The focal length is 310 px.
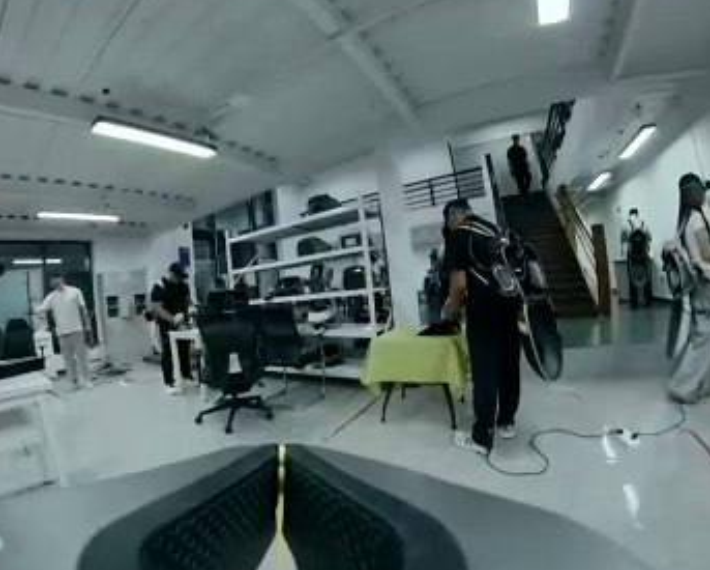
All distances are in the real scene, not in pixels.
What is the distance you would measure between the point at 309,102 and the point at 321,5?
1409 mm

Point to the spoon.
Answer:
[280, 488]

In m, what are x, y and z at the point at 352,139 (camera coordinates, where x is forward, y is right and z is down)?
(3.759, 0.017, -1.802)

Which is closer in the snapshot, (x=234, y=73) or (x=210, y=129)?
(x=234, y=73)

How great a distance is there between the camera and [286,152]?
13.178 feet

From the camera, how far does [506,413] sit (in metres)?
2.006

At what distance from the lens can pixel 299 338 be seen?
289.6cm

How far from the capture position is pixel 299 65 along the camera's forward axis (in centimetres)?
234.1

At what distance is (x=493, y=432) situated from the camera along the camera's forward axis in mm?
1817

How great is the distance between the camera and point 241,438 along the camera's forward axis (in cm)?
219.5

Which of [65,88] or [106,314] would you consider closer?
[65,88]

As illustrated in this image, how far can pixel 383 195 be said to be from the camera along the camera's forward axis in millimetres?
3626

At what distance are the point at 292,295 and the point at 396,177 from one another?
1910mm

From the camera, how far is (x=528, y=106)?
2.915 metres

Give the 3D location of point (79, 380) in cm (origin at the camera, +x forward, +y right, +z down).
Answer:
(345.1, -407.1, 145.1)

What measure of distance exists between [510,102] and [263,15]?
8.348 ft

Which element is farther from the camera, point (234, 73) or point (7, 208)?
point (7, 208)

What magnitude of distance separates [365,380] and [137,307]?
5504mm
